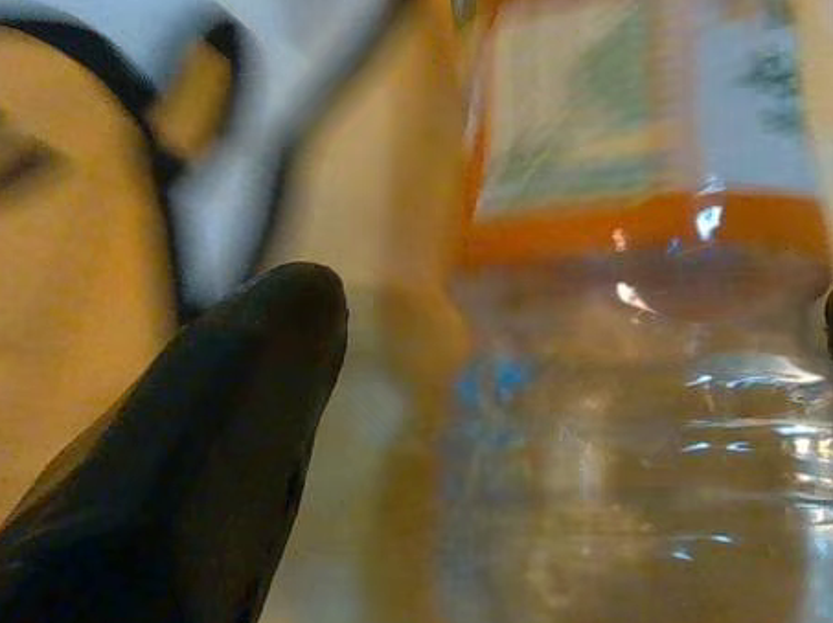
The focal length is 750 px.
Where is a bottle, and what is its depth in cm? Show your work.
Pixel: (653, 515)
Edges: (464, 235), (824, 235)
Apparent span = 824 - 464 = 360 px
Actual span ≈ 4.2 cm
Depth = focal length · actual span / apparent span = 750 · 4.2 / 360 = 8.8 cm
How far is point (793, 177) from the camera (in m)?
0.09
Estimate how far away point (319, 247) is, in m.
0.12
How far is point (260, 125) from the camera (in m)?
0.12
